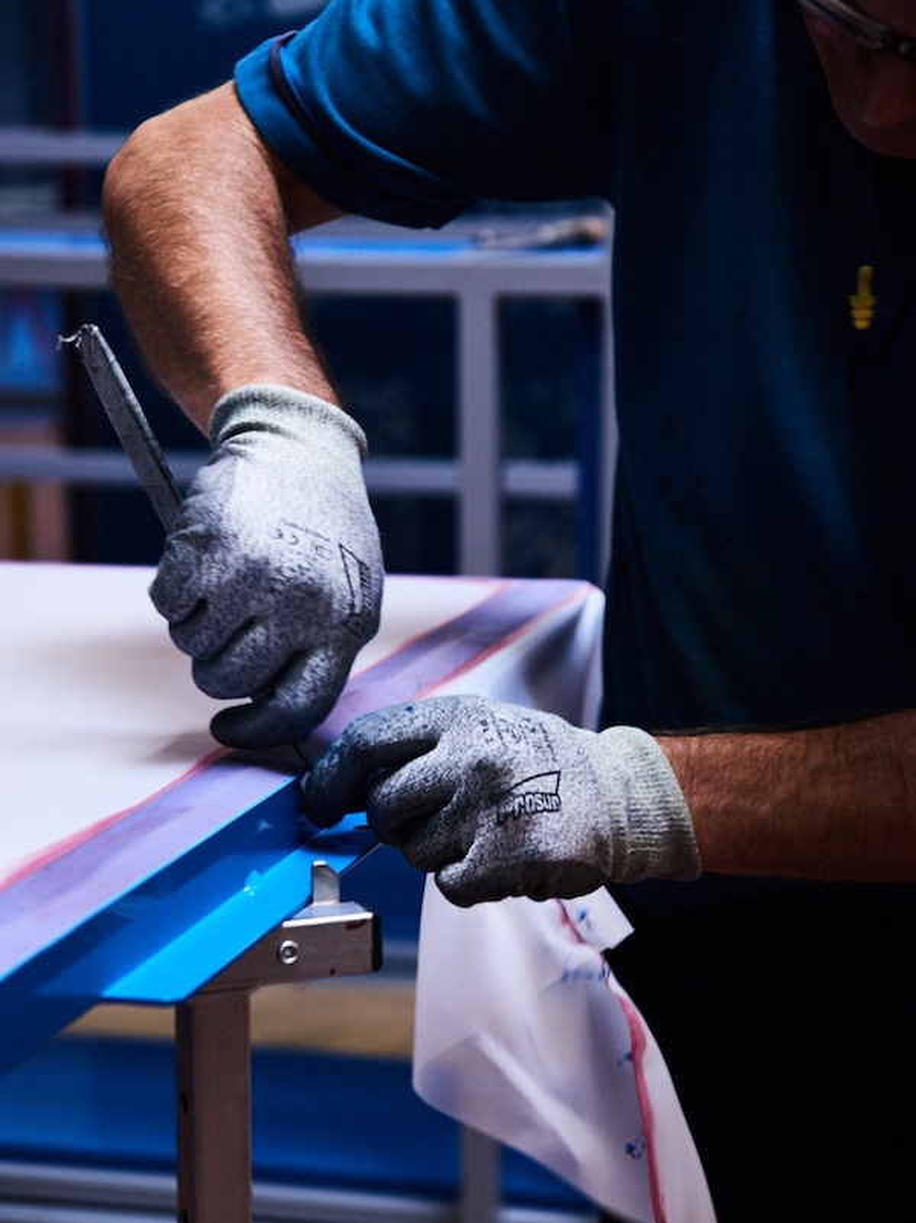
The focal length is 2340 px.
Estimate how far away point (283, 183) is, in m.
1.651
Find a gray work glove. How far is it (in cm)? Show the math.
Pixel: (507, 797)
Opposite edges: (315, 767), (690, 831)
Size in pixels = √((690 - 315)² + (831 - 767)²) = 380 px
Actual size ≈ 20.2 cm
Distance = focal length · actual size / size in pixels = 2340 · 20.2 / 380 = 124.4 cm
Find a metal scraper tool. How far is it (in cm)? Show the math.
Pixel: (127, 420)
Opposite edges: (81, 327), (174, 519)
Size in pixels = √((174 - 81)² + (519 - 327)²) = 213 px
Actual size ≈ 12.0 cm
Distance = focal length · actual size / size in pixels = 2340 · 12.0 / 213 = 131.8 cm
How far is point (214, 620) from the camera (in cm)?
128.4
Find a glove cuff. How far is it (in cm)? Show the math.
Pixel: (645, 809)
Opposite edges: (617, 727), (667, 878)
Size in pixels = √((667 - 617)² + (878 - 727)²) = 159 px
Actual size ≈ 8.8 cm
Distance = focal length · actual size / size in pixels = 2340 · 8.8 / 159 = 129.5 cm
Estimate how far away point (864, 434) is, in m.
1.441
